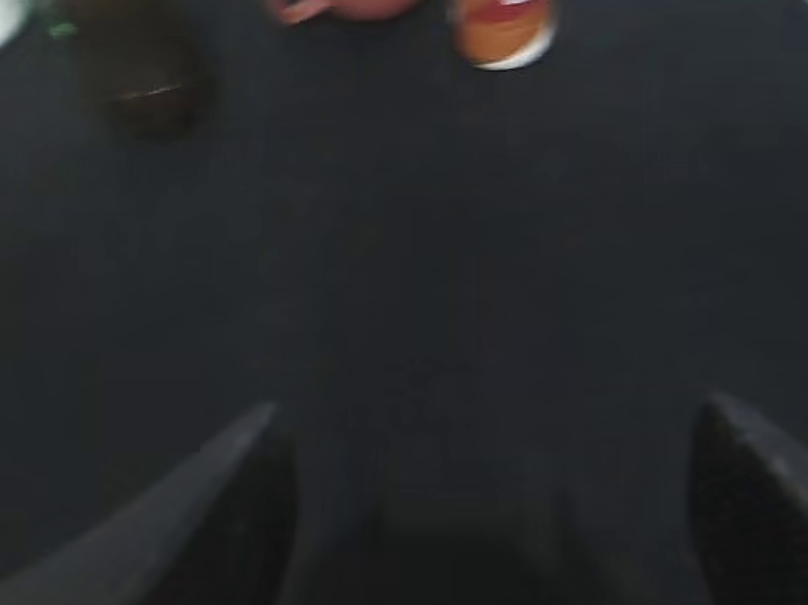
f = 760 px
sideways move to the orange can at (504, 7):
0.01 m to the right.
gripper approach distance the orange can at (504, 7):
0.32 m.
